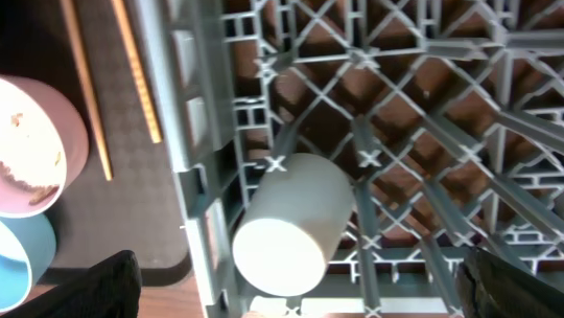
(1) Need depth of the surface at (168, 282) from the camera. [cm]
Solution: Roughly 34.1 cm from the viewpoint.
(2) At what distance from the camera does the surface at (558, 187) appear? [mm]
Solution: The depth is 252 mm.
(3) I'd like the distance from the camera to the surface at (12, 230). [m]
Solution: I'd estimate 0.297 m.
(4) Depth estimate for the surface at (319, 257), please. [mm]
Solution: Close to 197 mm.
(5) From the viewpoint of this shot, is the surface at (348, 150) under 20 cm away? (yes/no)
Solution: No
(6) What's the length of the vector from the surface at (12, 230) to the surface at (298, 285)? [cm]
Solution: Straight line: 25.8 cm.
